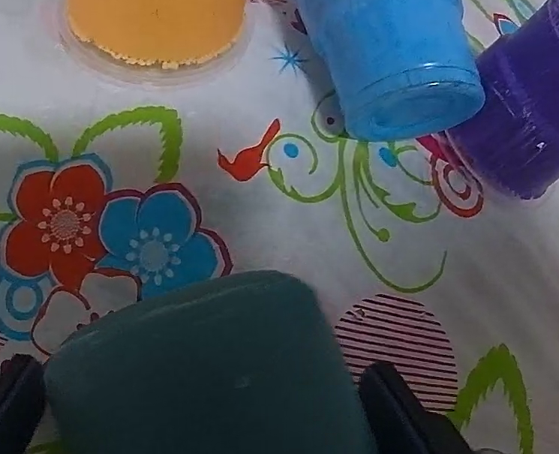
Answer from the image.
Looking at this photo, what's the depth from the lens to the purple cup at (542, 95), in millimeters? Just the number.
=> 150
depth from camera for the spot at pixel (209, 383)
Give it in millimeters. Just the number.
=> 77
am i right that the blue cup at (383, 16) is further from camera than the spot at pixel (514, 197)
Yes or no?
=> no
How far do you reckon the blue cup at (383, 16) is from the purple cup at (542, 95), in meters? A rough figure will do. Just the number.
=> 0.07
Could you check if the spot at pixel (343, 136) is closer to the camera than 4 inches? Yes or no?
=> no
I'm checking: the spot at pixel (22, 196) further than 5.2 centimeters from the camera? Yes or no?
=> yes
